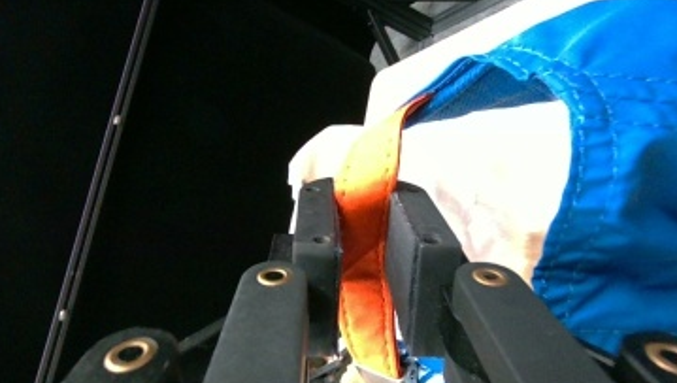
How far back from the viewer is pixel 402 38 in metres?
1.77

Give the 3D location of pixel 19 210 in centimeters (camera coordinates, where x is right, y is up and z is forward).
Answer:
(-79.9, -4.8, 99.2)

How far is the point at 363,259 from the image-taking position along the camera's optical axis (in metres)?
0.12

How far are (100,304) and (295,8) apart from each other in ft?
3.70

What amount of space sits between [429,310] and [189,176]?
3.999 feet

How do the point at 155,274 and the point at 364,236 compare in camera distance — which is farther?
the point at 155,274

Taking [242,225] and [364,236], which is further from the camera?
[242,225]

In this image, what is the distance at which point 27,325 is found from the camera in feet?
3.25

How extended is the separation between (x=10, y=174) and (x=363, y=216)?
3.929ft

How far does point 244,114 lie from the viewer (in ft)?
4.30

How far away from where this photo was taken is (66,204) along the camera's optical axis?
1041 mm

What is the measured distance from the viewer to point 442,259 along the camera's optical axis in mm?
82

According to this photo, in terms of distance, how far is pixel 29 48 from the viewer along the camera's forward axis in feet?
3.32

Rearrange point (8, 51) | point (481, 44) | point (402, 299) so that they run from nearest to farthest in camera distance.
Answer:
point (402, 299) → point (481, 44) → point (8, 51)

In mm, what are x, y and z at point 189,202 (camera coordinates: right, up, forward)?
(-444, -34, 1206)

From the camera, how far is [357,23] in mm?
1588

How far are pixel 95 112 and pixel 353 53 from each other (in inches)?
36.06

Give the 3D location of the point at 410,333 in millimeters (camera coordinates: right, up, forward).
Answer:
(15, -30, 87)

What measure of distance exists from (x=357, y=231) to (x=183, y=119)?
1.21 metres

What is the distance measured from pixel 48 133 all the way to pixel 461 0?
138.0cm

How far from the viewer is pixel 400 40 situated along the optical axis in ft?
5.87

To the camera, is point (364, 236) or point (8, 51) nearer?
point (364, 236)

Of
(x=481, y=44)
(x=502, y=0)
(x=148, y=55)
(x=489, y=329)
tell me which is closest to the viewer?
(x=489, y=329)
